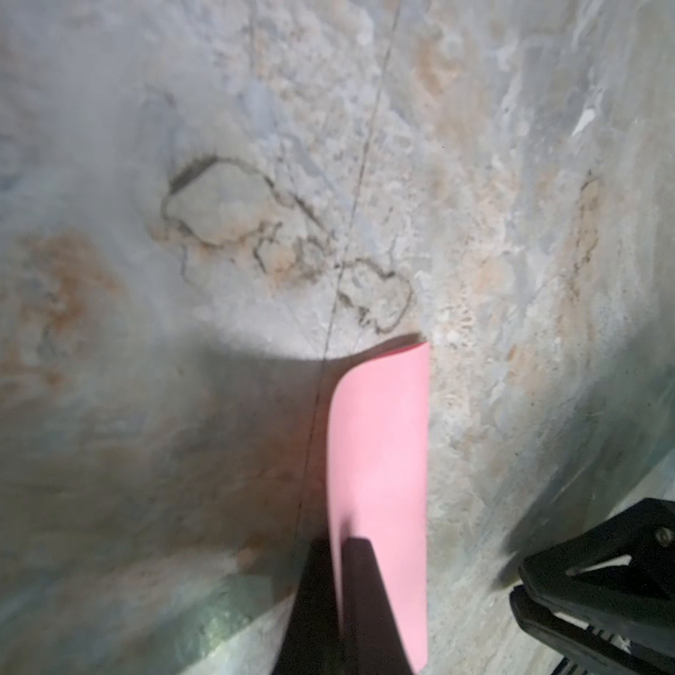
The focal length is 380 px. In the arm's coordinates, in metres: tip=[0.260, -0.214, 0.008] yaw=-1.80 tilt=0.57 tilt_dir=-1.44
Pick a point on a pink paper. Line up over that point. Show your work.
Pink paper: at (378, 420)
Going straight down, the gripper lands at: (331, 545)
Error right in the picture ≈ 0.013 m
Error up in the picture ≈ 0.032 m
Picture right, in the arm's axes = (cos(yaw), sin(yaw)) = (cos(-1.80), sin(-1.80)) = (-0.227, -0.974)
Picture up, in the arm's axes = (-sin(yaw), cos(yaw)) = (0.974, -0.227)
Move = error right × picture right + error up × picture up = 0.013 × (-0.227, -0.974) + 0.032 × (0.974, -0.227) = (0.028, -0.020) m
New position = tip + move = (0.260, -0.214) + (0.028, -0.020) = (0.288, -0.234) m
Length of the move = √(0.028² + (-0.020)²) = 0.034 m
Lined up before moving (within 0.02 m)? 0.034 ≥ 0.02, so no
